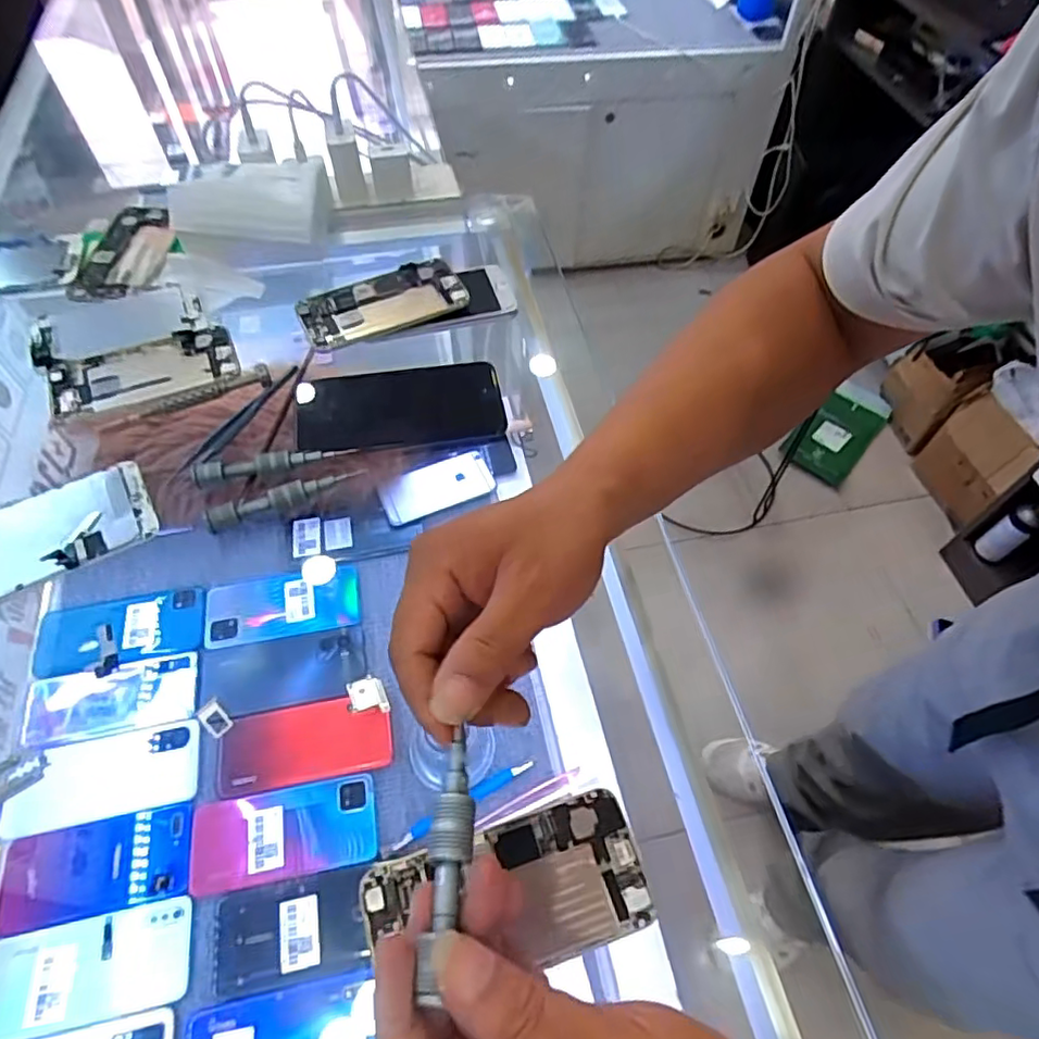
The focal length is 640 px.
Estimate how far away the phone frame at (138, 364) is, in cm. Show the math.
Edges: (33, 363), (229, 334)
Actual span parallel to the image plane ≈ 15.7 cm
Span in the image = √((229 - 33)² + (363 - 334)²) = 198 px
Depth = focal length · actual span / span in the image = 640 · 15.7 / 198 = 50.7 cm
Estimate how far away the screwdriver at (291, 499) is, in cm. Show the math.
Edges: (203, 520), (358, 476)
Actual span parallel to the image plane ≈ 10.9 cm
Span in the image = √((358 - 203)² + (520 - 476)²) = 161 px
Depth = focal length · actual span / span in the image = 640 · 10.9 / 161 = 43.3 cm
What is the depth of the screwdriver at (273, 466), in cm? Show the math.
Edges: (191, 478), (353, 451)
Actual span parallel to the image plane ≈ 11.6 cm
Span in the image = √((353 - 191)² + (478 - 451)²) = 164 px
Depth = focal length · actual span / span in the image = 640 · 11.6 / 164 = 45.3 cm
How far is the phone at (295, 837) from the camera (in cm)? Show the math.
Edges: (190, 854), (376, 818)
Actual span parallel to the image plane ≈ 17.0 cm
Span in the image = √((376 - 190)² + (854 - 818)²) = 189 px
Depth = focal length · actual span / span in the image = 640 · 17.0 / 189 = 57.6 cm
